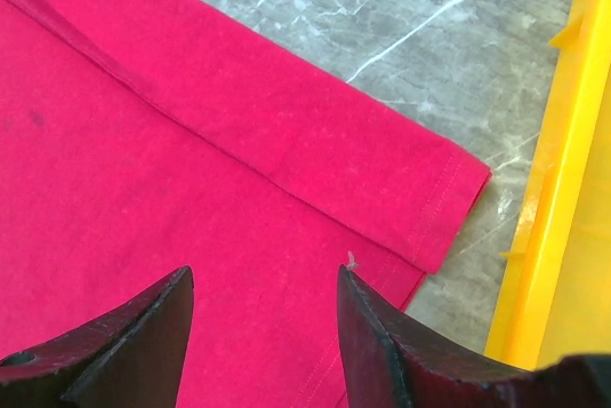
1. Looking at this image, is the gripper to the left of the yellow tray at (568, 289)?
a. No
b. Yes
b. Yes
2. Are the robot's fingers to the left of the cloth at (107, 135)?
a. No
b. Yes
a. No
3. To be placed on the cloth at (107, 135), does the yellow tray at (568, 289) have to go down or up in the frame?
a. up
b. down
a. up
